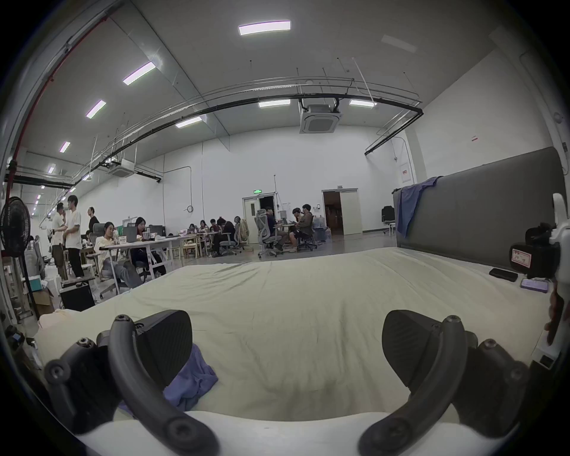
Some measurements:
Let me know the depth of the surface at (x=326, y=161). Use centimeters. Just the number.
717.0
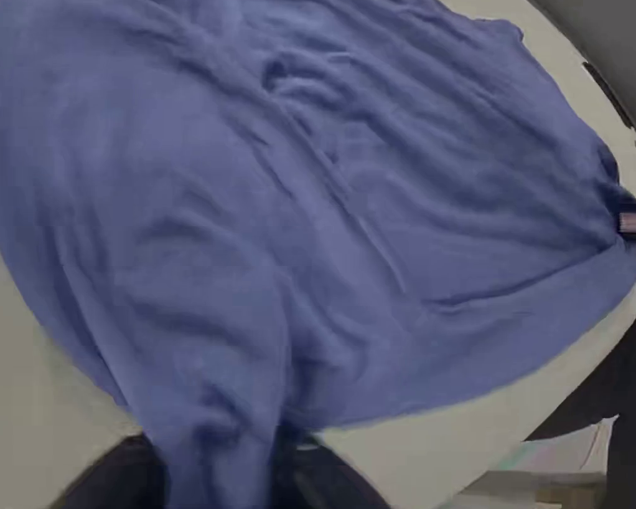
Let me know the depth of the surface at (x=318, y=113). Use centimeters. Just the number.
20.4
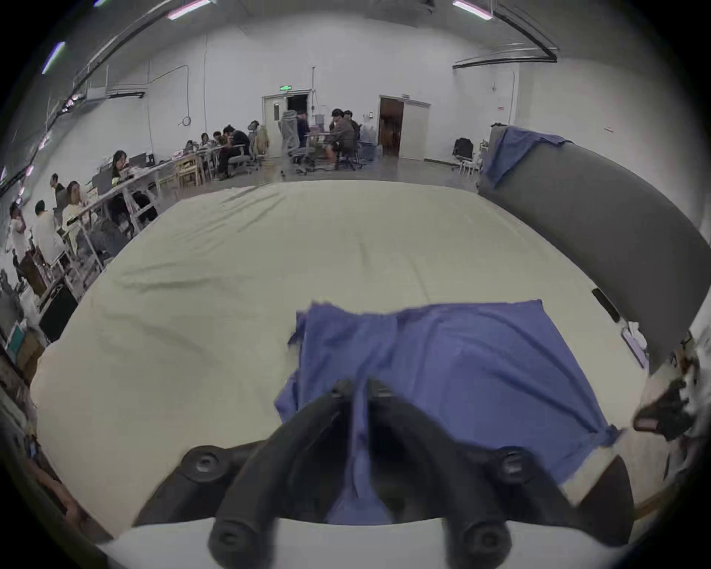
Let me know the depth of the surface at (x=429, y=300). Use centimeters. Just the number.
40.1
